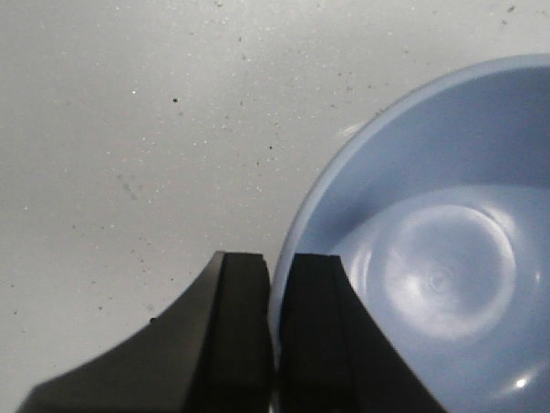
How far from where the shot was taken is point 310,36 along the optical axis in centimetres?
16.0

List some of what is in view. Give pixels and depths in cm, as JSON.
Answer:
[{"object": "dusty blue matte bowl", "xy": [441, 252], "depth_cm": 16.6}]

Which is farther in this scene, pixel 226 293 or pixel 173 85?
pixel 173 85

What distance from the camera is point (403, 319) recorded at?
0.168 m

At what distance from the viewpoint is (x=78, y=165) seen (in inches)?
6.61

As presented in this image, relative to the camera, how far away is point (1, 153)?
0.551 ft

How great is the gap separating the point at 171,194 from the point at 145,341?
0.095 meters

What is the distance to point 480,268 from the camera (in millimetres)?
166

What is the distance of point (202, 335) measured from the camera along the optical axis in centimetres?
7.9

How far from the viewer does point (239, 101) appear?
16.4 centimetres

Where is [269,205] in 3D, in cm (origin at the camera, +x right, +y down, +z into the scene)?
(-0.2, 0.0, 16.7)

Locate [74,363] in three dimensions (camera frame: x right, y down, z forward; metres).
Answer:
(-0.077, 0.060, 0.176)

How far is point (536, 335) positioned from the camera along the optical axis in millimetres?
163

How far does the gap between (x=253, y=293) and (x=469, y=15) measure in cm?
12.7

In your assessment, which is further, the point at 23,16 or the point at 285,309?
the point at 23,16

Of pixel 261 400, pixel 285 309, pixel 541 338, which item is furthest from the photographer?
pixel 541 338

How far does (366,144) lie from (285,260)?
1.66 inches

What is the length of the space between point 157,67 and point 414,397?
0.139 metres
